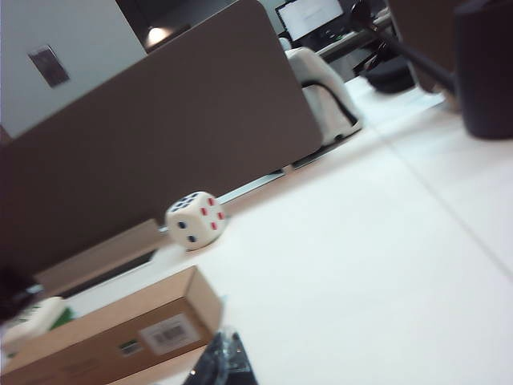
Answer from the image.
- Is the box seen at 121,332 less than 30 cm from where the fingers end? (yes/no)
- no
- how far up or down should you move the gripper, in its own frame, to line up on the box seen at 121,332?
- 27.3 cm down
